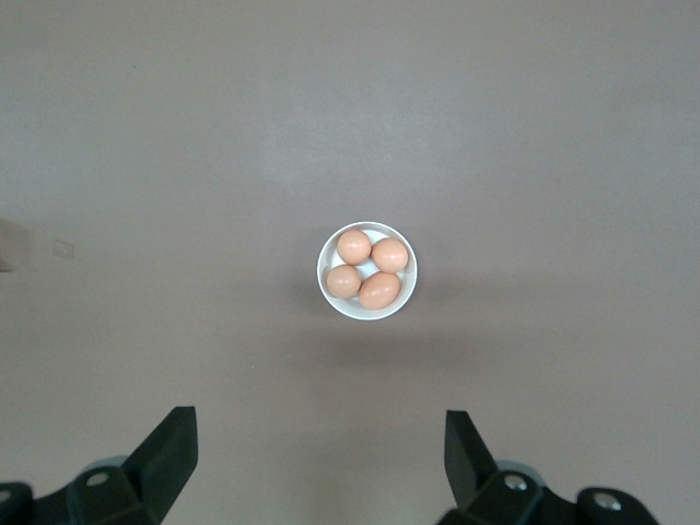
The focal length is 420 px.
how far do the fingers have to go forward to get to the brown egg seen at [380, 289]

Approx. 342 mm.

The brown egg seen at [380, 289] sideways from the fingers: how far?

Right: 47 mm.

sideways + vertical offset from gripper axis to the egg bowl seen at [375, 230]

Right: 43 mm; up: 59 mm.

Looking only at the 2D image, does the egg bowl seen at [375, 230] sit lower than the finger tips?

No.

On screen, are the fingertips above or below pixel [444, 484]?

Above.

